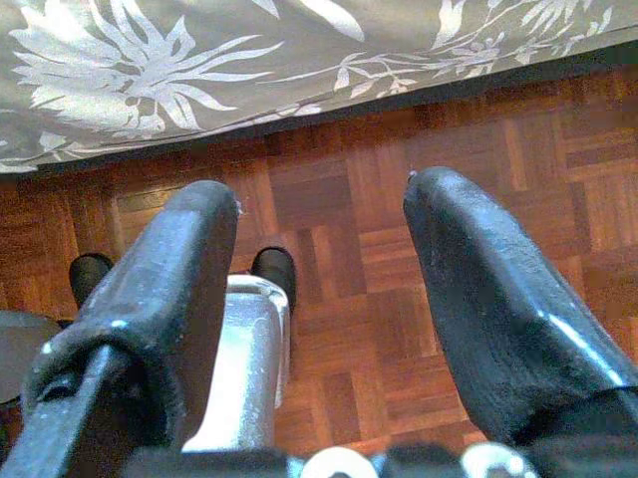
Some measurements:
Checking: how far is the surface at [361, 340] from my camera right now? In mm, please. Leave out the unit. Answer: 688
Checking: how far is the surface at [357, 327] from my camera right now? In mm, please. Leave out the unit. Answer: 687
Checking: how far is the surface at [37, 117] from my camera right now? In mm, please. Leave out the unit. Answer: 390
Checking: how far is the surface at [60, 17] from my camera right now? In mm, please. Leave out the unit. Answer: 279
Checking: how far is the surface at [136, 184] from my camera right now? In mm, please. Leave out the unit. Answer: 656
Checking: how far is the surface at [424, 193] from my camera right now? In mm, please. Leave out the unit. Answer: 89
